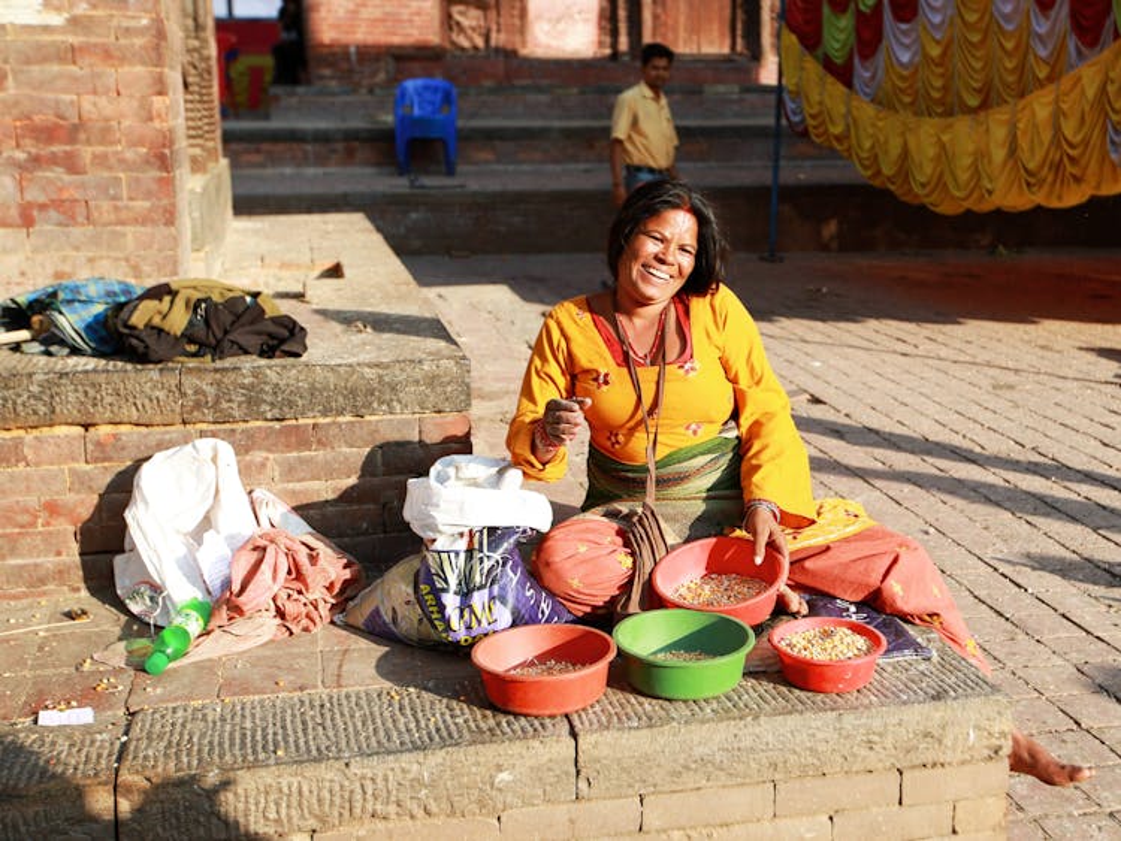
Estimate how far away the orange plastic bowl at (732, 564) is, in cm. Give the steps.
Edge pixels: (658, 562), (783, 590)
Real span ≈ 33.9 cm
Span in pixels = √((783 - 658)² + (590 - 562)²) = 128 px
Focal length ≈ 1290 px
Distance from the camera = focal length × real span / span in pixels = 1290 × 33.9 / 128 = 341.6 cm
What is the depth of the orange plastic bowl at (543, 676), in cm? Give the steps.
Edge pixels: (471, 655), (616, 655)
Real span ≈ 33.7 cm
Span in pixels = 616 - 471 = 145 px
Distance from the camera = focal length × real span / span in pixels = 1290 × 33.7 / 145 = 299.8 cm
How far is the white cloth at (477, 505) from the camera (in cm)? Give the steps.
Edge pixels: (403, 519), (541, 493)
Real span ≈ 36.4 cm
Span in pixels = √((541 - 403)² + (519 - 493)²) = 140 px
Distance from the camera = focal length × real span / span in pixels = 1290 × 36.4 / 140 = 335.4 cm
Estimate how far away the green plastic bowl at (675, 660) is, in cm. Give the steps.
Edge pixels: (614, 642), (756, 642)
Real span ≈ 33.9 cm
Span in pixels = 756 - 614 = 142 px
Distance from the camera = focal length × real span / span in pixels = 1290 × 33.9 / 142 = 308.0 cm
